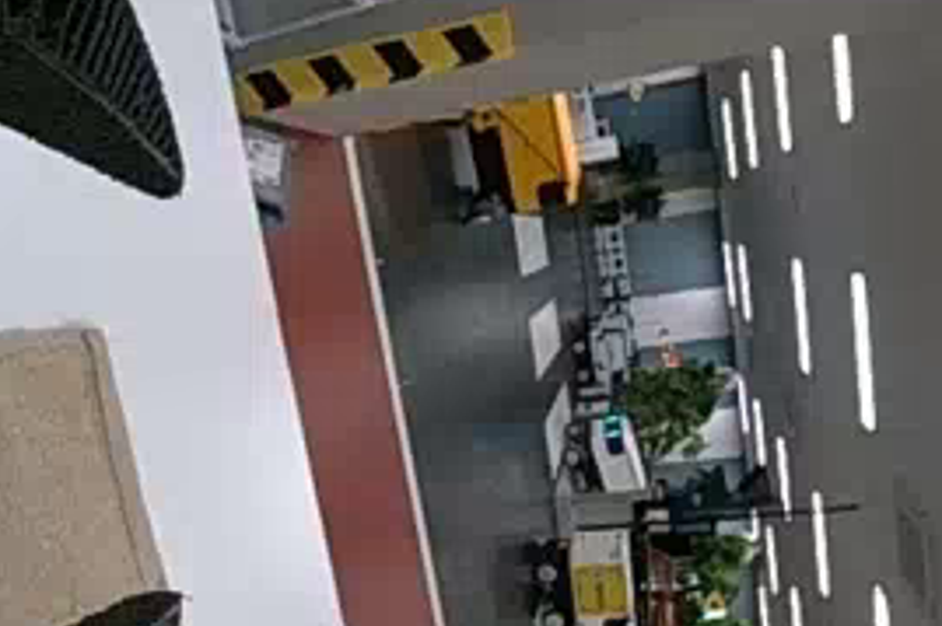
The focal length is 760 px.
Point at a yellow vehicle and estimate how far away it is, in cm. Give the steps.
Pixel: (527, 152)
Endpoints: (473, 159), (574, 150)
Apparent size = sqrt((574 - 473)^2 + (159 - 150)^2) = 101 px
Actual size: about 60.8 cm
Depth = focal length * actual size / apparent size = 760 * 60.8 / 101 = 457.5 cm
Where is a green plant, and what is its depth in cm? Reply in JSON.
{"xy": [670, 389], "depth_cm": 949.4}
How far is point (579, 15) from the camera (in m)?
1.883
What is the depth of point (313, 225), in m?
2.608
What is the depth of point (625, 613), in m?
5.336
